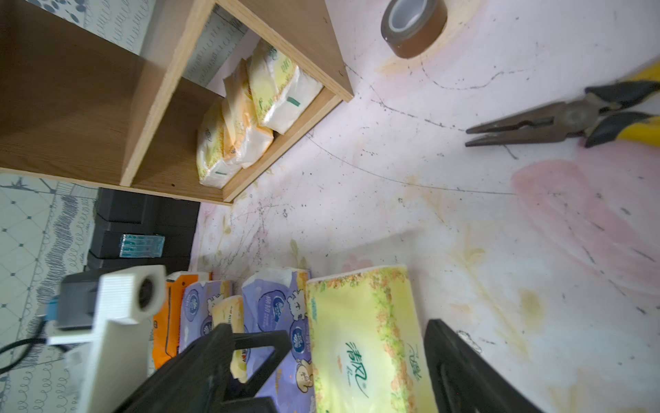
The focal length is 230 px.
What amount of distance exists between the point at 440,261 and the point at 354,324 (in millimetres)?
85

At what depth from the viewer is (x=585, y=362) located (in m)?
0.132

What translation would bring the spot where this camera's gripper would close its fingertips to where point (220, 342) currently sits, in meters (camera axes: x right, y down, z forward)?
(-0.040, -0.003, -0.010)

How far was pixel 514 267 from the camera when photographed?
0.160 m

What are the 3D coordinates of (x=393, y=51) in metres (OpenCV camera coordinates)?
(0.073, -0.155, 0.255)

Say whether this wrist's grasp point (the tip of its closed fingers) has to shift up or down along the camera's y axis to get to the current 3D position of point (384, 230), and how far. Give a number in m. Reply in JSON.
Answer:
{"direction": "up", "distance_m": 0.025}

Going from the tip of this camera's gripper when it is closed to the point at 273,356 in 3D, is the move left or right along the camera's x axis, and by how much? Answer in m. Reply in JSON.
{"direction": "left", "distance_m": 0.047}

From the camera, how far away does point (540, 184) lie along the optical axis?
157 mm

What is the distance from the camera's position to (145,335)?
162mm

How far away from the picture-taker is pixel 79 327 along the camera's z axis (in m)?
0.138

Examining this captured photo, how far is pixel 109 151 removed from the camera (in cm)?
34.4

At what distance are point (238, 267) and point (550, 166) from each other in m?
0.424

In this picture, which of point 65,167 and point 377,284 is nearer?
point 377,284

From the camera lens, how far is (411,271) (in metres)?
0.207

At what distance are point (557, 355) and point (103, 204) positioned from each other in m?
0.680

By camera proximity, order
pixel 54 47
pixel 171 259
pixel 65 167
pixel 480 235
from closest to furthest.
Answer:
pixel 480 235 < pixel 65 167 < pixel 54 47 < pixel 171 259

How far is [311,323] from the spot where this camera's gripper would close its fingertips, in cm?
13.0

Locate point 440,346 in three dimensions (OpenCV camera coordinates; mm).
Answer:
(40, 47, 81)

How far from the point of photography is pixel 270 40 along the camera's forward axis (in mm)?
202

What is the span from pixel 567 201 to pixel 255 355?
319mm

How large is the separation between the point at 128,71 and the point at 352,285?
0.517 m

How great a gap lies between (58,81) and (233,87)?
0.245m

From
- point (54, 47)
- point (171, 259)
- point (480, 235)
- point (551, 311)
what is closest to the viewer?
point (551, 311)

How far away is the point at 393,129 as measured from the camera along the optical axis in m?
0.241

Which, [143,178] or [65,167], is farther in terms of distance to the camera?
[143,178]

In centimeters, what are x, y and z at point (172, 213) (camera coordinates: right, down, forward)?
(-36.0, 2.4, 53.9)

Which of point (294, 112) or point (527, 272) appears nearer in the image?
point (527, 272)
